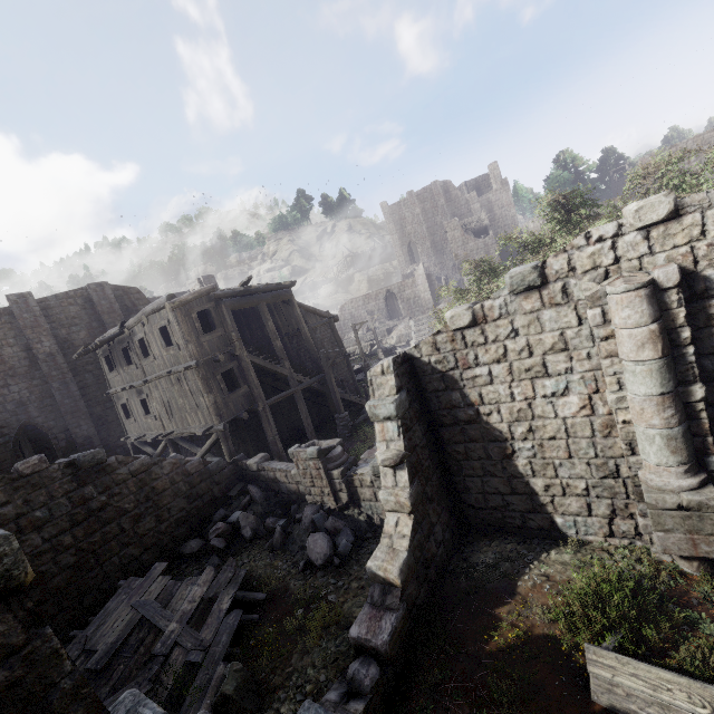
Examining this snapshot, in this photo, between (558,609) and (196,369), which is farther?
(196,369)

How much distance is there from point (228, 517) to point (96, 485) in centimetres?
436

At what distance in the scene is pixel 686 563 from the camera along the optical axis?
261 inches

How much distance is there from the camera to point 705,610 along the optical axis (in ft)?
19.5

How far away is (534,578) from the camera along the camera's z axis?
7.39 meters

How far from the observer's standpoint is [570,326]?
7031 mm

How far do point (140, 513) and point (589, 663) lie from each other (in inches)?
490

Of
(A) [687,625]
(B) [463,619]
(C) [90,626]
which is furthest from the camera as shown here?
(C) [90,626]

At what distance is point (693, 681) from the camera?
14.9 feet

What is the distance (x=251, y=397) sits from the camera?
16781mm

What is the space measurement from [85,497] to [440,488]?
10469mm

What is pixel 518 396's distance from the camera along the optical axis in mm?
7957

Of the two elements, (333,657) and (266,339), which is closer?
(333,657)

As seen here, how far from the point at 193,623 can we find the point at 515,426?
9068 mm

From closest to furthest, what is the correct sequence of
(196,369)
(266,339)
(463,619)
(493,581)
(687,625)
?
(687,625), (463,619), (493,581), (196,369), (266,339)

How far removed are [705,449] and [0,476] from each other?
15935 millimetres

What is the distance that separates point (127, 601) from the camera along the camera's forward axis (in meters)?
9.20

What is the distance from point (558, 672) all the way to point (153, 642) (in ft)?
27.7

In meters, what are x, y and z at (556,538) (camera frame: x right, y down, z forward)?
(4.72, 4.29, 8.45)

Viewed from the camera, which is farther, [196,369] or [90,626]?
[196,369]

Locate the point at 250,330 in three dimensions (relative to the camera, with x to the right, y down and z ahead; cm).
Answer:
(-595, -146, 1994)

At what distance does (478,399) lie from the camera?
8.47 metres

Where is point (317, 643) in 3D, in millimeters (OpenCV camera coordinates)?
(-845, 6103, 7613)
